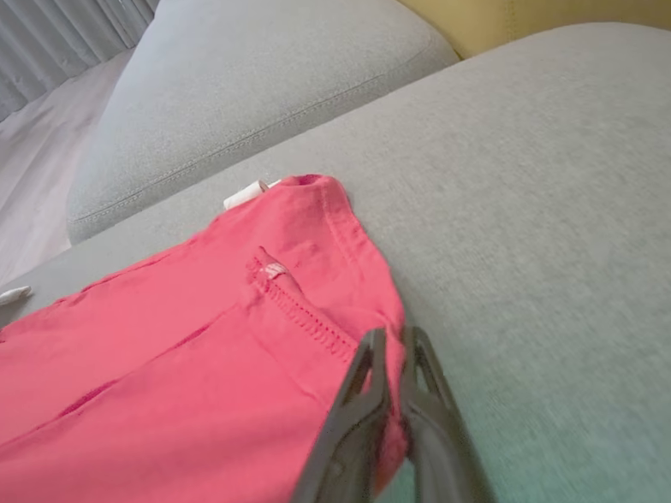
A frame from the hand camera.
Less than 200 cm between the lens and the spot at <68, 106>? no
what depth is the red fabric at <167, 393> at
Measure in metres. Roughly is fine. about 0.18 m
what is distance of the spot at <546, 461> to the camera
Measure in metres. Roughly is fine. about 0.13 m
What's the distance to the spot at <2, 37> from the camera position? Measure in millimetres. about 3175 mm
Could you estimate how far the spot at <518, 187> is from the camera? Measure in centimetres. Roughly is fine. about 22 cm
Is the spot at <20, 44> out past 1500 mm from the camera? yes
